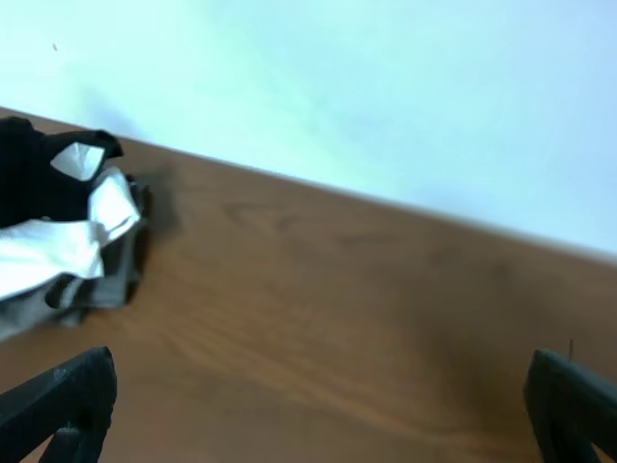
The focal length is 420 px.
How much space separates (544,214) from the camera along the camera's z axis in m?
0.596

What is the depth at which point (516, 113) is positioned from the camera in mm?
512

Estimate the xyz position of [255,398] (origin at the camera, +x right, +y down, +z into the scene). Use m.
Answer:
(-0.062, 0.196, 0.491)

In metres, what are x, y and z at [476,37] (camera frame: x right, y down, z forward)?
(0.193, -0.222, 0.470)

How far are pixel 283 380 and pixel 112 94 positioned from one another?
0.585m

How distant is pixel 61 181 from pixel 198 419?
34.9 centimetres

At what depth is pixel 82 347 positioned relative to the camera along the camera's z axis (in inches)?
21.06

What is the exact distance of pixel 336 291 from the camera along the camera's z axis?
0.589 metres

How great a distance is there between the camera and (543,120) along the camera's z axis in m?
0.506

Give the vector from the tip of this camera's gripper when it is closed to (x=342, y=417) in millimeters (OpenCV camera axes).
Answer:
(37, 178, 380)

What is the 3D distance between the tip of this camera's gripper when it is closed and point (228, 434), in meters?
0.426

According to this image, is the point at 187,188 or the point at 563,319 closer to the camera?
the point at 563,319

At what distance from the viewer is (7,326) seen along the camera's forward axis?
50.5 cm

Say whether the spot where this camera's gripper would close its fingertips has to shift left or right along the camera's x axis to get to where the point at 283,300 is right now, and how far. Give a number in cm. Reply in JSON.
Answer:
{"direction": "left", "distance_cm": 3.7}

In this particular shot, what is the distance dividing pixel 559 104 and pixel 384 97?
8.37 inches

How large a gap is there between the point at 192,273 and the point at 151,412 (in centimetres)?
19.7

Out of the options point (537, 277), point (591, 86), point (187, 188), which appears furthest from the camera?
point (187, 188)

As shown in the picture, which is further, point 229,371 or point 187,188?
point 187,188

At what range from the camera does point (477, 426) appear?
0.466m

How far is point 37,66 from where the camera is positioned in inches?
30.35

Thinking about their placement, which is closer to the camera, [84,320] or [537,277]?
[84,320]

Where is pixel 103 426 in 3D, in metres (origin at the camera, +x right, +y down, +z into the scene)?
(-0.045, 0.043, 0.093)

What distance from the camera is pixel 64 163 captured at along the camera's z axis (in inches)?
22.09

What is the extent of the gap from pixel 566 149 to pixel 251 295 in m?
0.457

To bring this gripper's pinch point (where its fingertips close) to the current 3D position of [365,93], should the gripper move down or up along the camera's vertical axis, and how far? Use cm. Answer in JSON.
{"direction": "up", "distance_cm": 22.4}

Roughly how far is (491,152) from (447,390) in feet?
1.038

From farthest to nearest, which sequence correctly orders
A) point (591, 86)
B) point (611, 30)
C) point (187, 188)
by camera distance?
1. point (187, 188)
2. point (591, 86)
3. point (611, 30)
